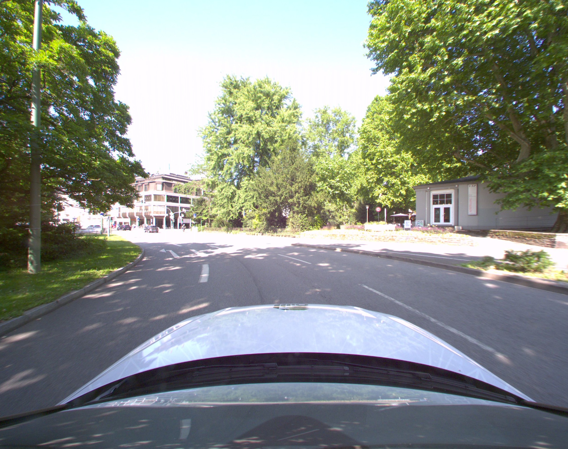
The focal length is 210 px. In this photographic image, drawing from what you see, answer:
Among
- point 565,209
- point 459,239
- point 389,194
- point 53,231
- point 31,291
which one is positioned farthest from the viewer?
point 389,194

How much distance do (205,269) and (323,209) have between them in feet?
66.9

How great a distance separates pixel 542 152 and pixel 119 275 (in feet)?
81.7

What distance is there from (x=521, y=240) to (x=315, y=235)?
552 inches

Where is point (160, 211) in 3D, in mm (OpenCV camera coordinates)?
(-38966, -3540, 65050)

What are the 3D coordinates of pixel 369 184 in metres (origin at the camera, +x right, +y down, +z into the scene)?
(18.54, -8.85, 48.54)

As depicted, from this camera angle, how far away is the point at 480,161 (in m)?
19.7

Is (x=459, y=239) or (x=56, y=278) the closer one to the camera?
(x=56, y=278)

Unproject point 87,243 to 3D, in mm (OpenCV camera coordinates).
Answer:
(-9138, 925, 9696)

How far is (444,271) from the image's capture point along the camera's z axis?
20.9 ft

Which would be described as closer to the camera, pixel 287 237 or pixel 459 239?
pixel 459 239

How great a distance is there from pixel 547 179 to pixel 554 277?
1481 centimetres

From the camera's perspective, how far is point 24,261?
22.3ft

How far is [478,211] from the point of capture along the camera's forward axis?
21.3 metres

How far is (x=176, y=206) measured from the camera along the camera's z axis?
68.8 m

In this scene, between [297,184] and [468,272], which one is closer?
[468,272]

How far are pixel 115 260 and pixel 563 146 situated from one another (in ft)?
86.0

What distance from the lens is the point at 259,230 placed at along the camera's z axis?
28198mm

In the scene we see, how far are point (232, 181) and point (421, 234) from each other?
26.8 meters

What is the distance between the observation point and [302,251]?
38.4 feet

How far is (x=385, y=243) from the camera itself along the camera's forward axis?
1464 cm

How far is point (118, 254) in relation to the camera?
1010cm

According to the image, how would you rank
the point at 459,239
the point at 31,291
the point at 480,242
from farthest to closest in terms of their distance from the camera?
the point at 480,242 > the point at 459,239 > the point at 31,291
